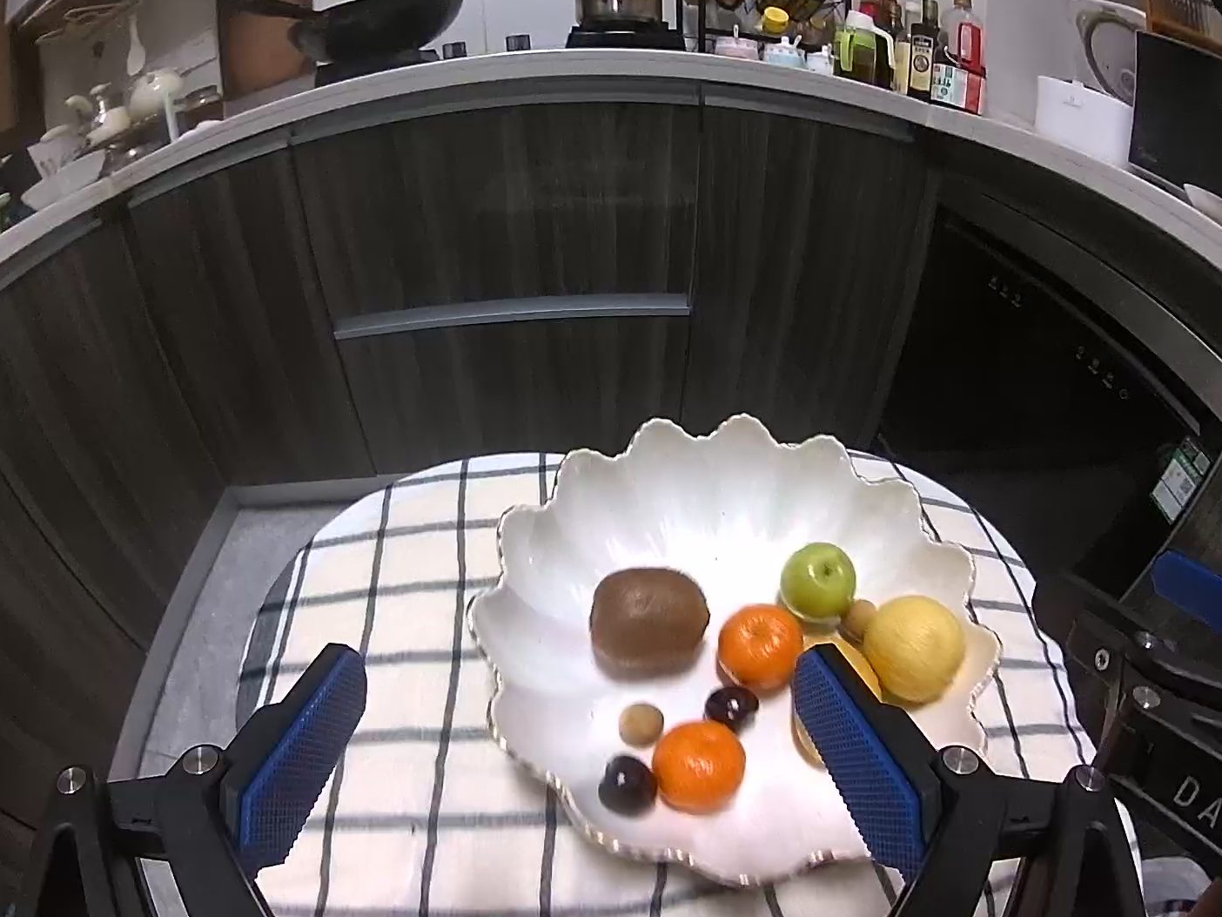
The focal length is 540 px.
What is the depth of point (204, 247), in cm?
65.0
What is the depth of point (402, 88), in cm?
52.6
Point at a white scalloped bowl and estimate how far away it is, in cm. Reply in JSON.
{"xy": [673, 499], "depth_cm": 35.4}
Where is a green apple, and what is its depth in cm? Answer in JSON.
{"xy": [819, 581], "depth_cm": 28.1}
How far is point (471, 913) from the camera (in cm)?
19.8
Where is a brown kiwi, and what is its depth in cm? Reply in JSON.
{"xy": [649, 621], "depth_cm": 25.7}
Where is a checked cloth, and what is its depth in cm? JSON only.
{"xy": [430, 880], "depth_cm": 20.9}
